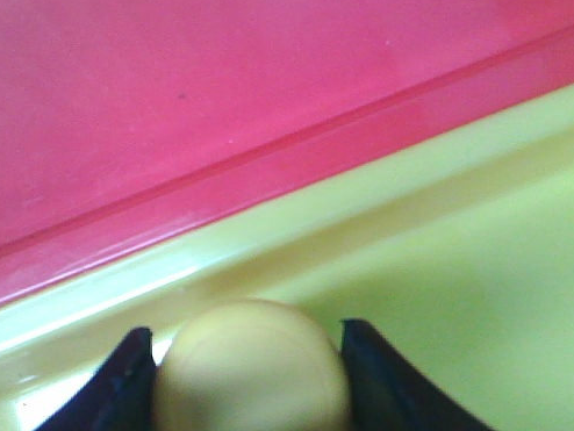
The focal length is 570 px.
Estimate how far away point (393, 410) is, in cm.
8.0
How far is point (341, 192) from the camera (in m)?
0.17
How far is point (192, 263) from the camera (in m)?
0.17
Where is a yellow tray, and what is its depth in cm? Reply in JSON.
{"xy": [481, 261], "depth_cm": 19.3}
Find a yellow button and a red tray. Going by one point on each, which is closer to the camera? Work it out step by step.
Yellow button: pixel (251, 401), depth ~ 9.9 cm
Red tray: pixel (165, 88), depth ~ 21.1 cm
Comparison: 9.9 < 21.1
Closer: yellow button
